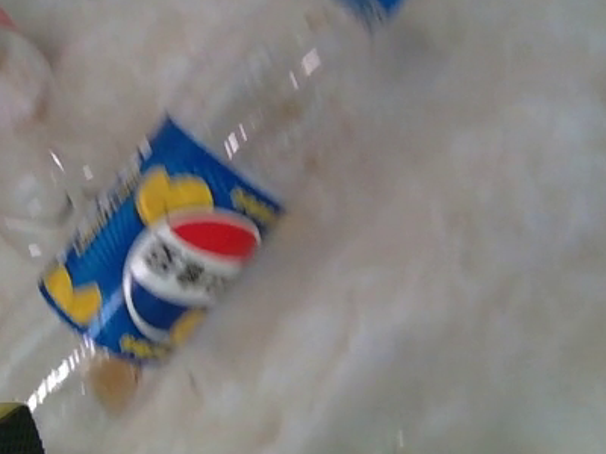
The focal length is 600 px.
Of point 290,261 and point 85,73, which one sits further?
point 85,73

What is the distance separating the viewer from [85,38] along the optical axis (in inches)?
12.89

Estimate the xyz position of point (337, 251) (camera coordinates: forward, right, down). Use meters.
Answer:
(0.233, 0.013, 0.010)

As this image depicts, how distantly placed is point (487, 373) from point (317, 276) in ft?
0.238

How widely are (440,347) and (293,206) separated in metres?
0.082

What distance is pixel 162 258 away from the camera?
0.202 meters

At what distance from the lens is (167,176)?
7.90 inches

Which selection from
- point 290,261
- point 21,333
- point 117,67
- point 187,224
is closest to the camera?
point 187,224

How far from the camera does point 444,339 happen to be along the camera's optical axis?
0.681 feet

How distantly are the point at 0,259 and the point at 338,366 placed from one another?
0.643ft

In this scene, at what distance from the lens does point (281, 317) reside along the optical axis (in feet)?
0.777

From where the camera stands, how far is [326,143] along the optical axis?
24.2 centimetres

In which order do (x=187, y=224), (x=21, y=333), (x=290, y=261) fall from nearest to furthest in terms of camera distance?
(x=187, y=224), (x=290, y=261), (x=21, y=333)

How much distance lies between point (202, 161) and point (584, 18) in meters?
0.149

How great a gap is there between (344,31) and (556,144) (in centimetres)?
8.6

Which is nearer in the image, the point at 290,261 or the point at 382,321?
the point at 382,321

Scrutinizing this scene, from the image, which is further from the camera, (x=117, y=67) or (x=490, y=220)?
(x=117, y=67)

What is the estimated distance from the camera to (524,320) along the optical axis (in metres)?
0.198

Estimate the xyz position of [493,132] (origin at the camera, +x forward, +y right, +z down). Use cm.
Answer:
(21.8, 7.1, -3.5)

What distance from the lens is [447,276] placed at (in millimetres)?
212

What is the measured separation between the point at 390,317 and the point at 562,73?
0.109m

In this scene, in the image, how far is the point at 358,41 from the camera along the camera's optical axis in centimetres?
21.3

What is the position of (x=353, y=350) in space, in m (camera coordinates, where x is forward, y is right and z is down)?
(0.221, 0.019, 0.045)
